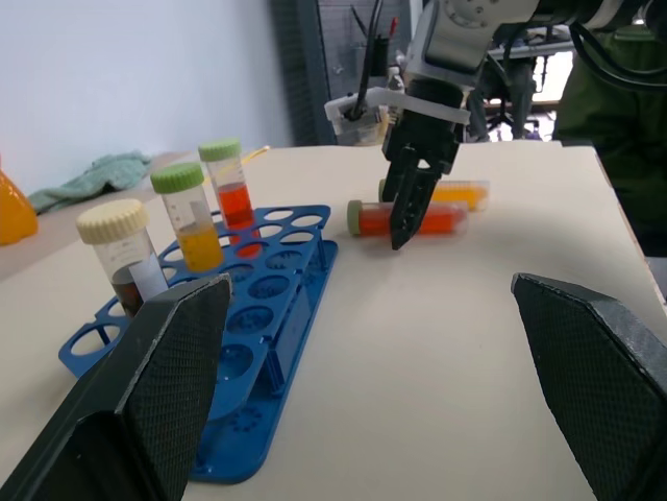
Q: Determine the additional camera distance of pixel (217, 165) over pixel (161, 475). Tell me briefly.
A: Pixel (217, 165) is more remote from the camera than pixel (161, 475) by 272 mm.
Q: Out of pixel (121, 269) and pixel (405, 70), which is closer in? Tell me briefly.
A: Between pixel (121, 269) and pixel (405, 70), the one closer to the camera is pixel (121, 269).
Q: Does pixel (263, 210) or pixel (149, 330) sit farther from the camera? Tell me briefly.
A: Measured from the camera, the farther of pixel (263, 210) and pixel (149, 330) is pixel (263, 210).
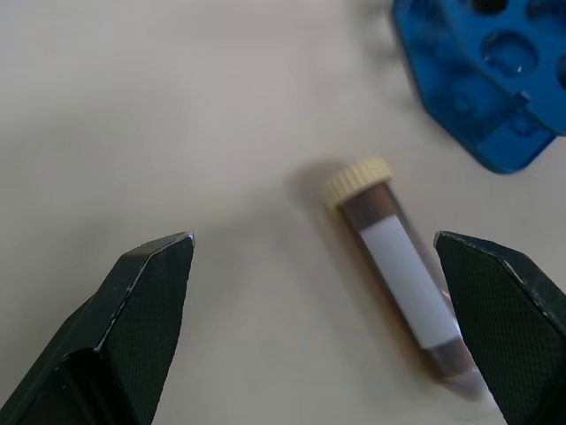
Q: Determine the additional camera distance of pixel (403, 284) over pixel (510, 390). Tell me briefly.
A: Pixel (403, 284) is more remote from the camera than pixel (510, 390) by 80 mm.
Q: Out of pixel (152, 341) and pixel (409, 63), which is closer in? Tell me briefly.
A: Between pixel (152, 341) and pixel (409, 63), the one closer to the camera is pixel (152, 341).
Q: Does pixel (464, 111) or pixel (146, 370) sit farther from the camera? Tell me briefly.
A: Measured from the camera, the farther of pixel (464, 111) and pixel (146, 370) is pixel (464, 111).
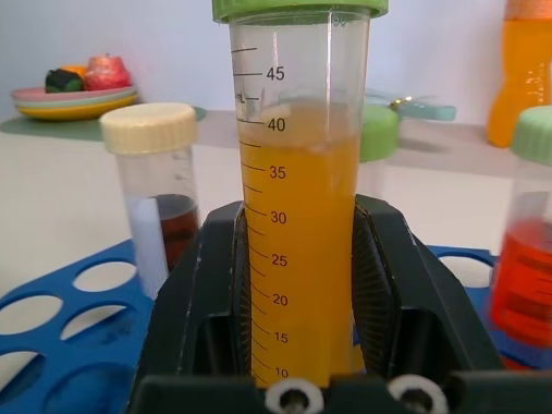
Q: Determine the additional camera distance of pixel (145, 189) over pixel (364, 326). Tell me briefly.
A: Pixel (145, 189) is more remote from the camera than pixel (364, 326) by 66 mm.
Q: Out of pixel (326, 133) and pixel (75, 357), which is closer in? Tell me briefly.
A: Between pixel (326, 133) and pixel (75, 357), the one closer to the camera is pixel (326, 133).
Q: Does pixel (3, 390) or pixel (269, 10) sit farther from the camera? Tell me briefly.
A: Measured from the camera, the farther of pixel (3, 390) and pixel (269, 10) is pixel (3, 390).
